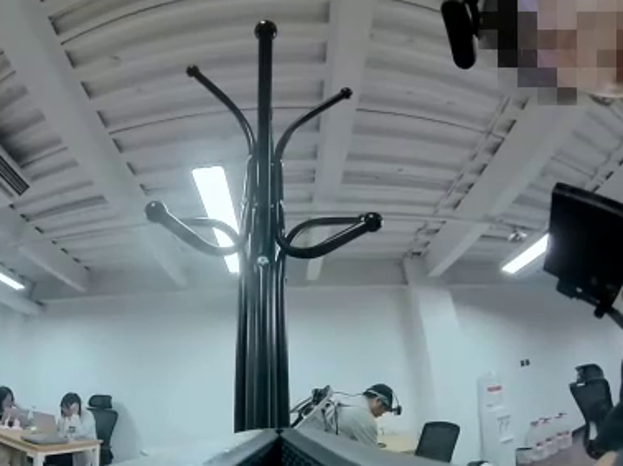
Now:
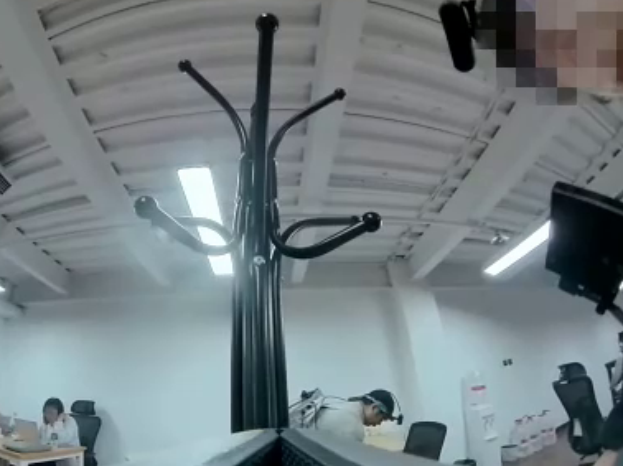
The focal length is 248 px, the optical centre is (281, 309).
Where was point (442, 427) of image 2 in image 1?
[455, 427]
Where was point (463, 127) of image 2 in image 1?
[479, 122]
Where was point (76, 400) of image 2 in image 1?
[94, 395]
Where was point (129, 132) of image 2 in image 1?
[143, 133]
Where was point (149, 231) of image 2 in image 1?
[163, 231]
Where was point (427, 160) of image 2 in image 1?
[443, 155]
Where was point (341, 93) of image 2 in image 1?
[348, 92]
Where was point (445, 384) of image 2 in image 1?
[461, 384]
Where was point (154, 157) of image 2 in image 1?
[169, 157]
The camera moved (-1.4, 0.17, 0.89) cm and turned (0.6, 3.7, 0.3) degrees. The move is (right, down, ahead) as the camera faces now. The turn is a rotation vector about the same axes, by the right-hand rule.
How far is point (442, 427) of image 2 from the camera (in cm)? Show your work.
Match in image 1: (455, 427)
Lens distortion: too large to triangulate
Depth by eye ≈ 132.9 cm
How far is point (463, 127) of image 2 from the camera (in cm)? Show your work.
Match in image 1: (479, 122)
Lens distortion: too large to triangulate
Depth by eye ≈ 147.2 cm
